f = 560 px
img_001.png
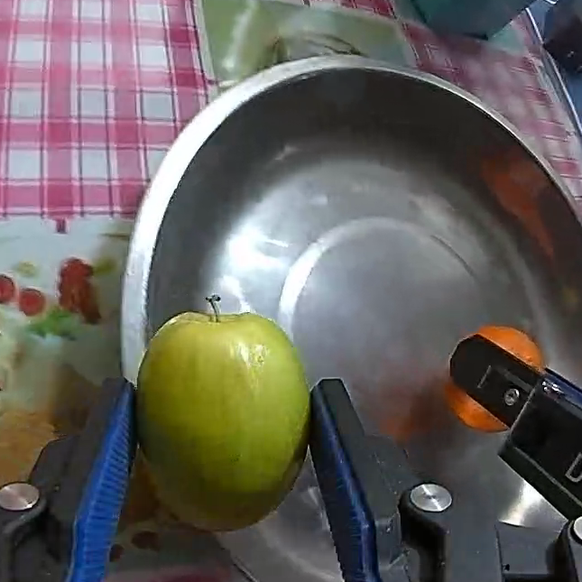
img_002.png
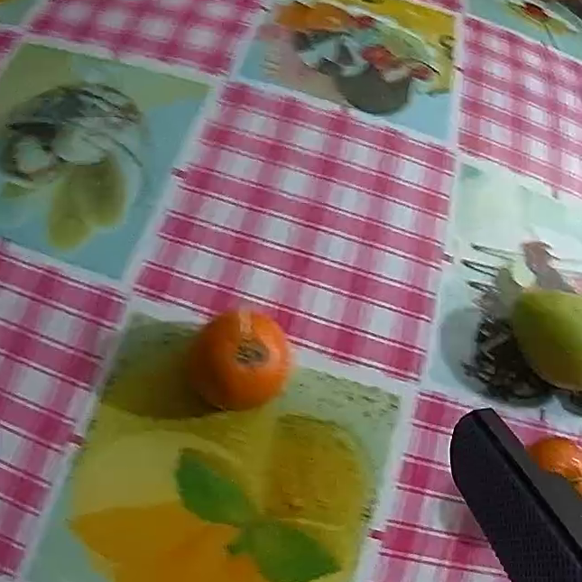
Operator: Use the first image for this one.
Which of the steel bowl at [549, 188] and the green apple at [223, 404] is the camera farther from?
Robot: The steel bowl
